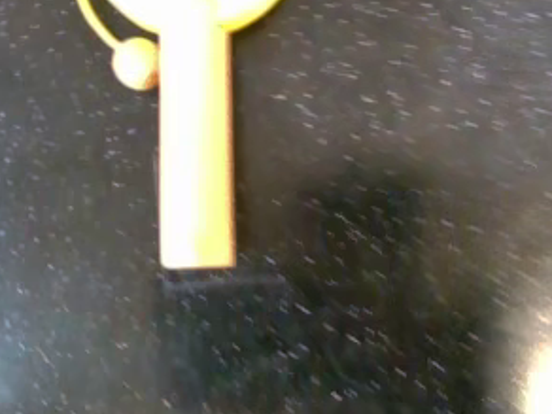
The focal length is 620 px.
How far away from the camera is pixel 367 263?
0.138m

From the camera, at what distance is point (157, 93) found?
14.5cm

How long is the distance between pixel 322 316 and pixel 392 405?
0.078ft

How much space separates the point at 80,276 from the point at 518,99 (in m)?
0.108

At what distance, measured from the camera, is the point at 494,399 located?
0.134 meters

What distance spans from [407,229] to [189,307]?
52 mm

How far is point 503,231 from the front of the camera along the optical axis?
5.30 inches

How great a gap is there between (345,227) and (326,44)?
0.042 meters

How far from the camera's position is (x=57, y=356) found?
0.147 m

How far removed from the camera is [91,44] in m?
0.147

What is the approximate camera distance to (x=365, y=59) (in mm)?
139

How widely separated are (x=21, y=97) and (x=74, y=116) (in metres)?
0.015

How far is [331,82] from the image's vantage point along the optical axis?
5.49 inches

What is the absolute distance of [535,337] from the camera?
133 mm

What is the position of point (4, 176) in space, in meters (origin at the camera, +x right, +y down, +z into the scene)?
(-0.066, -0.007, 0.150)

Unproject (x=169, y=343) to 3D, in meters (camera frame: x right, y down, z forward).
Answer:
(-0.024, 0.031, 0.143)

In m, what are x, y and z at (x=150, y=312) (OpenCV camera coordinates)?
(-0.029, 0.024, 0.144)
